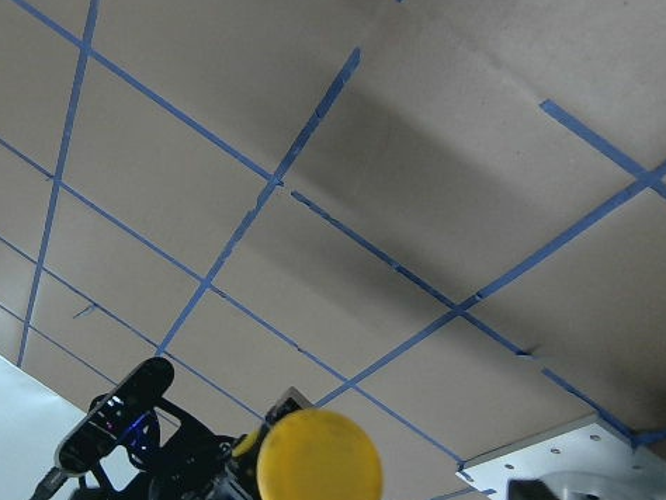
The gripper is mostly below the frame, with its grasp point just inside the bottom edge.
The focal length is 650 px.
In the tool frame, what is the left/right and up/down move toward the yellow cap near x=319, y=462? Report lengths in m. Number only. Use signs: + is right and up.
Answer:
0.011, -0.025
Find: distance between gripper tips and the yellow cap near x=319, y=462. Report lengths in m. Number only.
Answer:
0.083
